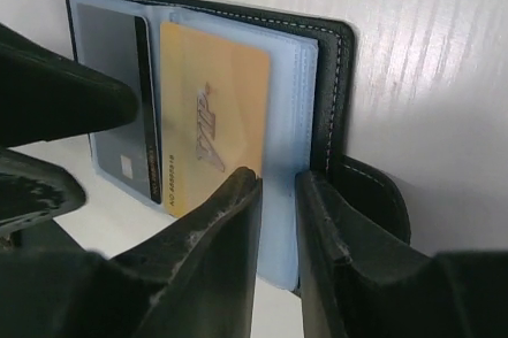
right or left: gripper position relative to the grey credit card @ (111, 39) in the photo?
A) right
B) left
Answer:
A)
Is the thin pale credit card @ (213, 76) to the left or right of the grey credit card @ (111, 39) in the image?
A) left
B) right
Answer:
B)
